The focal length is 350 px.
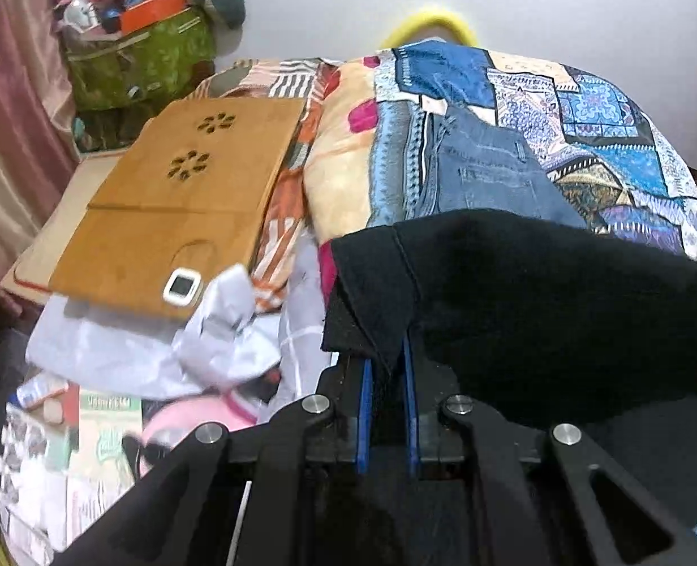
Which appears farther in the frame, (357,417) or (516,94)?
(516,94)

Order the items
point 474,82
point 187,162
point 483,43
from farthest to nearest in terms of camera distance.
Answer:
point 483,43 > point 474,82 > point 187,162

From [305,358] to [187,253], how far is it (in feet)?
0.689

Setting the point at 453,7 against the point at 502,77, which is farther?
the point at 453,7

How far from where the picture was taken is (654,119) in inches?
46.62

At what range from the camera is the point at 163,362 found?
40.7cm

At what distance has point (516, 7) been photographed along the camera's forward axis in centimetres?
95.7

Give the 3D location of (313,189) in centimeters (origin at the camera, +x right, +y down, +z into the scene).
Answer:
(-4.7, -12.3, 44.7)

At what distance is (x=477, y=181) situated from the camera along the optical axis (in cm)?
47.1

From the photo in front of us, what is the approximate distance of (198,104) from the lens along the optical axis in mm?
623

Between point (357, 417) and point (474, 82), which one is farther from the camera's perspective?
point (474, 82)

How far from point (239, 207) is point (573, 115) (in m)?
0.682

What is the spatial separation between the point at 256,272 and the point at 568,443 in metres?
0.422

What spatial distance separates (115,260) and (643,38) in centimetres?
204.4

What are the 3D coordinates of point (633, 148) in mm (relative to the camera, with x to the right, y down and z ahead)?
(590, -270, 502)

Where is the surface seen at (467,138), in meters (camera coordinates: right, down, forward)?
(0.188, -0.231, 0.500)

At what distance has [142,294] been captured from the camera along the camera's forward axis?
0.373m

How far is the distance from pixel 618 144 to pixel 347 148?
1.862 feet

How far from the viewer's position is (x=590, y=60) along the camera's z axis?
1.055 m

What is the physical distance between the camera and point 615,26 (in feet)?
2.851

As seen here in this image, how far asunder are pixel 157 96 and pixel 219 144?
841mm

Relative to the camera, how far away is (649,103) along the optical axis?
1.123m

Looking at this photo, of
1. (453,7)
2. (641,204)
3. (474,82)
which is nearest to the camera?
(641,204)
